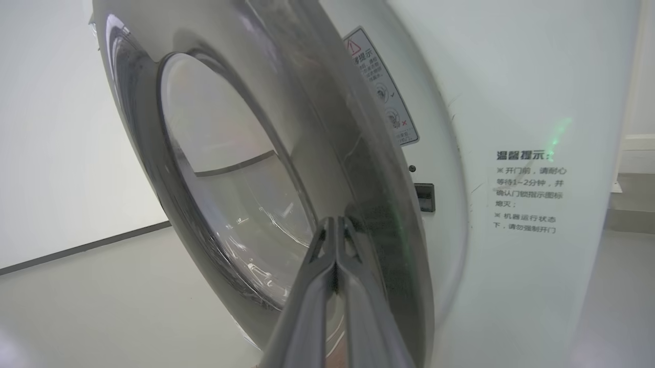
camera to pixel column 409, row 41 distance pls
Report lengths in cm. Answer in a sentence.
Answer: The depth of pixel column 409, row 41 is 13.1cm.
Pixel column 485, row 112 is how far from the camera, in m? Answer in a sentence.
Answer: The camera sees pixel column 485, row 112 at a depth of 0.122m.
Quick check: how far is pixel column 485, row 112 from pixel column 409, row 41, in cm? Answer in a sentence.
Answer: The distance separating pixel column 485, row 112 and pixel column 409, row 41 is roughly 5.3cm.
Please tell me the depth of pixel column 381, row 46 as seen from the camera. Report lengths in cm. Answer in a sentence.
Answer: Pixel column 381, row 46 has a depth from the camera of 15.0cm.
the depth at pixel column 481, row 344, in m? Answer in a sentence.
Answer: Measured from the camera, pixel column 481, row 344 is 0.183m away.
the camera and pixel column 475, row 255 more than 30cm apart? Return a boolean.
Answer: False
